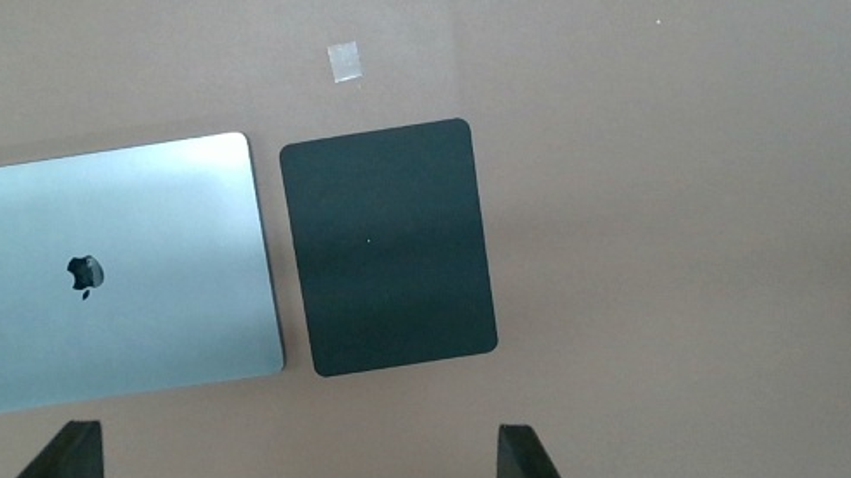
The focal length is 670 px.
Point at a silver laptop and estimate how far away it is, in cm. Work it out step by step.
Location: (94, 275)
Edge pixels: (71, 158), (106, 395)
Apparent size = sqrt((106 - 71)**2 + (395 - 158)**2) = 240 px
Actual size ~ 20.8 cm
Depth = focal length * actual size / apparent size = 670 * 20.8 / 240 = 58.1 cm
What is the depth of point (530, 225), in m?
0.580
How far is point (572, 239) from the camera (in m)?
0.581
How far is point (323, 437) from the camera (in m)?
0.599
